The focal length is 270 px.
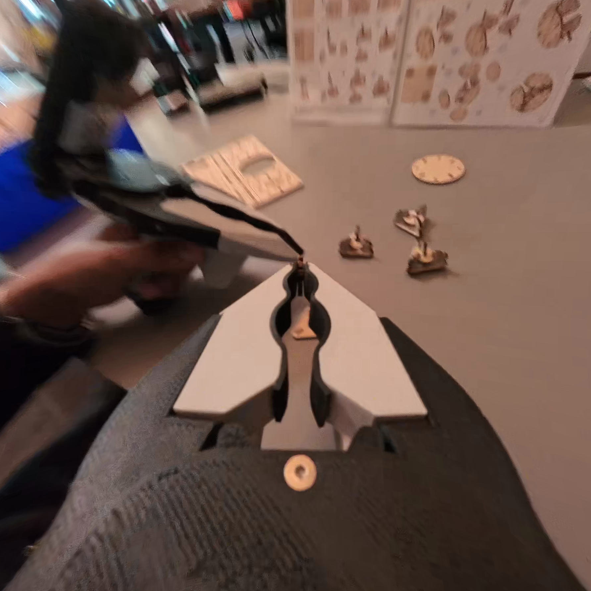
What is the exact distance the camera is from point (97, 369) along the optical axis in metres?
0.237

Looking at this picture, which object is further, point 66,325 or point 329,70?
point 329,70

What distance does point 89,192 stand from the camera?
0.545 feet

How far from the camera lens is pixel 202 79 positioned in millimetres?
613

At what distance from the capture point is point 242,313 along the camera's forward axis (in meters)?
0.096

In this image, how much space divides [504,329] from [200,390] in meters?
0.202

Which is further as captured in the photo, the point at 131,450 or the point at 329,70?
the point at 329,70

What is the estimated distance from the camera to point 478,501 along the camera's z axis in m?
0.046

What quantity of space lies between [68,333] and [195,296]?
0.340 feet

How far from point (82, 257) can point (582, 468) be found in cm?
32.6

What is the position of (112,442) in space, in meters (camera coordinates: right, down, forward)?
(-0.040, 0.032, 0.060)

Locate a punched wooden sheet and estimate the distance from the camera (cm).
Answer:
[245,177], 36.7 cm

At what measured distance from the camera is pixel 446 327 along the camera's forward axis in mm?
190

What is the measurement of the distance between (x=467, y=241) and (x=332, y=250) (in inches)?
4.66

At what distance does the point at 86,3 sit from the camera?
0.126 m

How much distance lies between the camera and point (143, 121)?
0.613 meters

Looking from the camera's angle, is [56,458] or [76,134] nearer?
[76,134]

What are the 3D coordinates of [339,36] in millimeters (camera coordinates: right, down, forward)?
(61, -355, 353)
